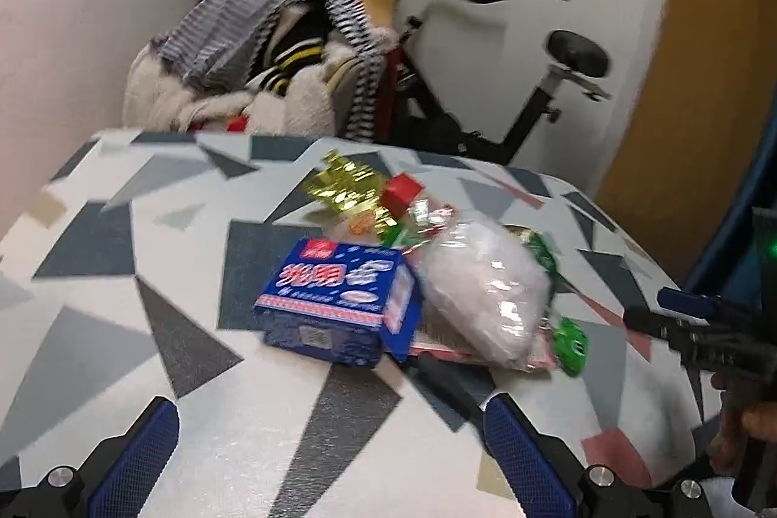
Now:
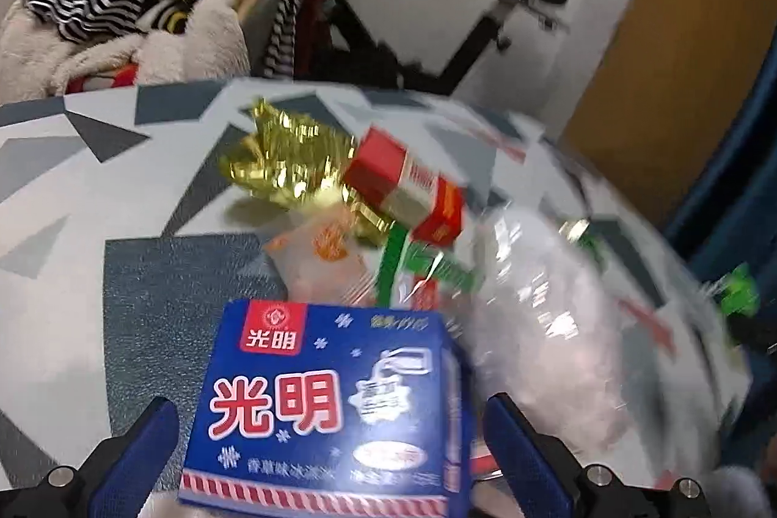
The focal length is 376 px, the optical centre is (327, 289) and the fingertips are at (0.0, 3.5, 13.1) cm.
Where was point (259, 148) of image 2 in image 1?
[329, 180]
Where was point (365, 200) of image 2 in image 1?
[391, 215]
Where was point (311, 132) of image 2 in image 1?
[366, 174]
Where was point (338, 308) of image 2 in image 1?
[352, 245]
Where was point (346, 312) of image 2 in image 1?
[355, 246]
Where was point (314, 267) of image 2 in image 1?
[346, 236]
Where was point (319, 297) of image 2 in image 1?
[344, 242]
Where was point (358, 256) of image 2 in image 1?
[376, 240]
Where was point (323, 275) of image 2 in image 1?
[350, 239]
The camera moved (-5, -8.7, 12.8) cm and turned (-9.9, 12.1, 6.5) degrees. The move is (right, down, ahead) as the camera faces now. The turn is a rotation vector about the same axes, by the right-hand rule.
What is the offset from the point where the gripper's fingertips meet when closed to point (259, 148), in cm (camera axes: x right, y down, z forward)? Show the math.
Same point in image 1: (329, 180)
Lens distortion: small
With the camera's turn undone = (329, 180) rotated by (9.9, -12.1, -6.5) degrees = (228, 106)
Disparity in y = 106 - 148 = -42 px
Pixels from centre = 106 - 289 = -183 px
Depth = (focal length * move down - pixels from centre * move ahead) / disparity = (376 * (-8.7) - (-183) * 12.8) / (-42) = (-3271.2 - (-2342.4)) / (-42) = -928.8 / (-42) = 22.1 cm
Right of the camera ≈ -4.2 cm
Down from the camera ≈ -8.8 cm
Offset = (right, down, depth) - fingertips = (-4.2, -8.8, 22.1) - (0.0, 3.5, 13.1) = (-4.2, -12.3, 9.0) cm
Is that point where the fingertips would close? no
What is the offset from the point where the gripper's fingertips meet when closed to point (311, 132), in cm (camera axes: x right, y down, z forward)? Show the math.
Same point in image 1: (366, 174)
Lens distortion: too large to triangulate
Estimated depth ≈ 27.5 cm
Right of the camera ≈ -1.2 cm
Down from the camera ≈ -12.2 cm
Offset = (right, down, depth) - fingertips = (-1.2, -12.2, 27.5) - (0.0, 3.5, 13.1) = (-1.2, -15.7, 14.4) cm
Is that point where the fingertips would close? no
